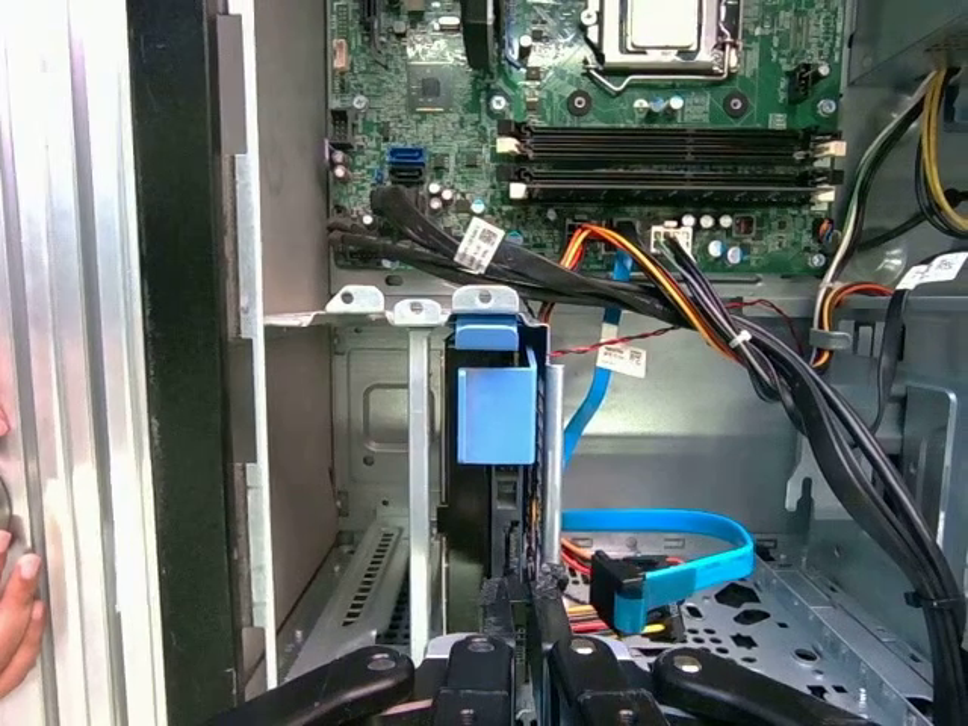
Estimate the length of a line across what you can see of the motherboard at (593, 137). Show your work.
Real size ≈ 23.6 cm
Edges: (328, 137), (838, 137)
Size in the image = 838 - 328 = 510 px
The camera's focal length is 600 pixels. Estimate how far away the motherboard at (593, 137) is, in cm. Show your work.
Distance from the camera = focal length · real size / size in the image = 600 · 23.6 / 510 = 27.8 cm
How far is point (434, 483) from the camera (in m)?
0.168
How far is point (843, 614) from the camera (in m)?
0.264
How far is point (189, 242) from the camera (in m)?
0.139
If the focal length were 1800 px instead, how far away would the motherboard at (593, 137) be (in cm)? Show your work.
Distance from the camera = focal length · real size / size in the image = 1800 · 23.6 / 510 = 83.3 cm
